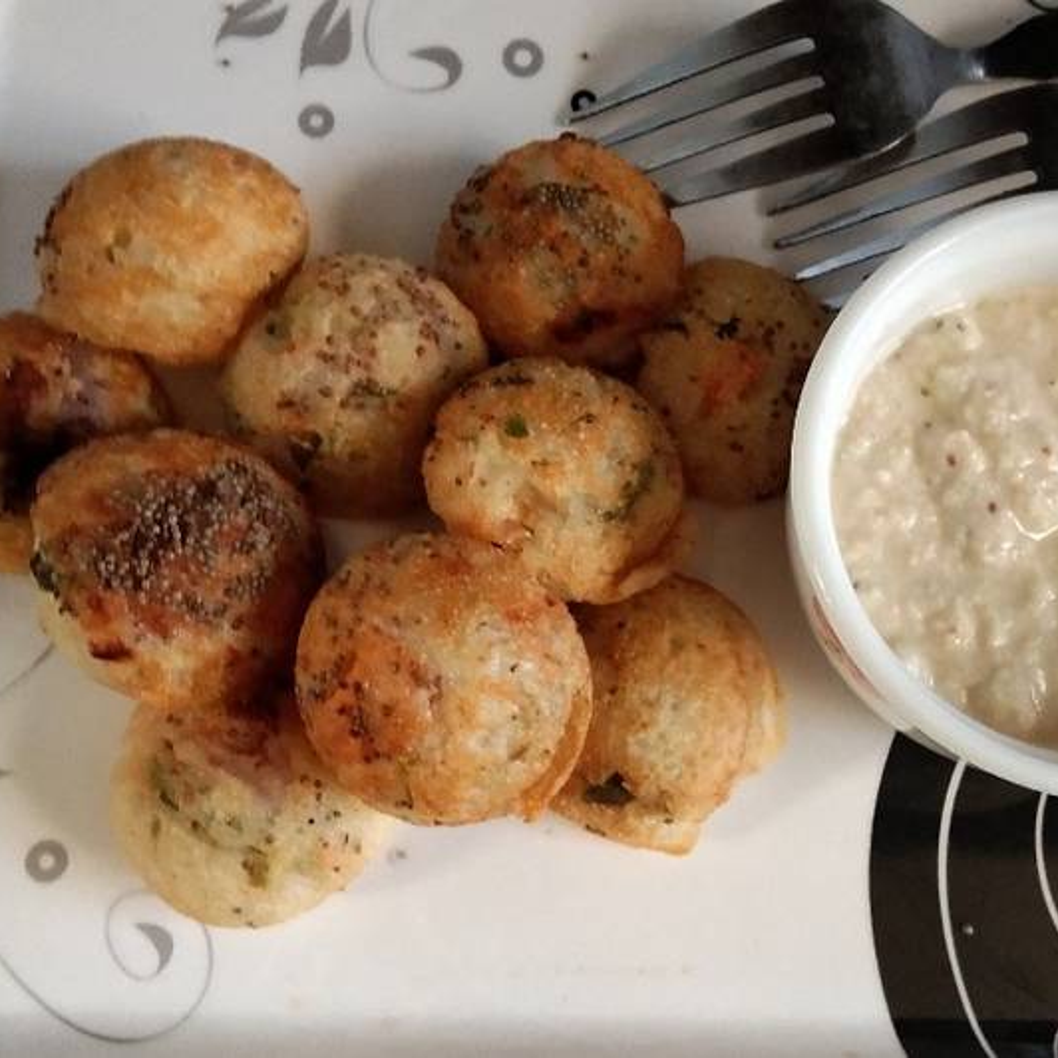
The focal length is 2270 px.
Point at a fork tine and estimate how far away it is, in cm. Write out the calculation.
Location: (915, 195)
Endpoints: (774, 245), (1029, 154)
Size in the image = sqrt((1029 - 774)^2 + (245 - 154)^2) = 271 px
Actual size ≈ 4.0 cm
Depth = focal length * actual size / size in the image = 2270 * 4.0 / 271 = 33.5 cm
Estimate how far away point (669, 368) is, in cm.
31.9
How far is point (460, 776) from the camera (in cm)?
28.9
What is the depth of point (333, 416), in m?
0.309
